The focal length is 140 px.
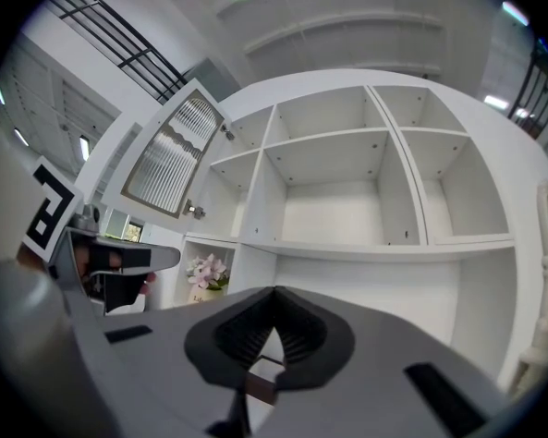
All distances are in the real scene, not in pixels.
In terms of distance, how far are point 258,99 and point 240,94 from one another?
27.51 inches

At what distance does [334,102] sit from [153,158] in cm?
73.6

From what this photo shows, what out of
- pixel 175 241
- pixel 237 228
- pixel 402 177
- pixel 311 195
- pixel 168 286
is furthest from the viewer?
pixel 175 241

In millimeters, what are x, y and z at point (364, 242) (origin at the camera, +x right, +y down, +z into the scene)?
(308, 81, 422)

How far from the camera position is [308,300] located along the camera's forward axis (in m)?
0.078

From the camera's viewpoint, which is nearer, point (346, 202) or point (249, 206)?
point (249, 206)

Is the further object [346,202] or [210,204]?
[210,204]

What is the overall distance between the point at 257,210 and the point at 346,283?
0.368m

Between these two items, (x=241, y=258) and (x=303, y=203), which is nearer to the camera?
(x=241, y=258)

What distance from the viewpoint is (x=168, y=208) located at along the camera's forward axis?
1.364 feet

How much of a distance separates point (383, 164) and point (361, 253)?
0.336 metres

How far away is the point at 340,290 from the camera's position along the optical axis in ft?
1.315

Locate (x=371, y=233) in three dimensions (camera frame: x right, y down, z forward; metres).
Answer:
(0.336, 0.051, 0.420)

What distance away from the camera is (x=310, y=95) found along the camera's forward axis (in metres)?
0.467

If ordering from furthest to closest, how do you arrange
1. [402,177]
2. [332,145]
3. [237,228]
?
[237,228], [332,145], [402,177]

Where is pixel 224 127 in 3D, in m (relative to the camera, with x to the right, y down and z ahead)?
(-0.255, -0.461, 0.612)

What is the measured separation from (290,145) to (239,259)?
366 millimetres

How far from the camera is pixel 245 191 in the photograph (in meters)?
0.748

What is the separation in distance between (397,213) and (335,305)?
355 millimetres

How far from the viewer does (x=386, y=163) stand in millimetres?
331

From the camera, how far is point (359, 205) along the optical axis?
0.470 meters

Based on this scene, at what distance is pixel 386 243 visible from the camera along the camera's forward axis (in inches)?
14.41

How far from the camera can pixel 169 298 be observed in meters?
0.811
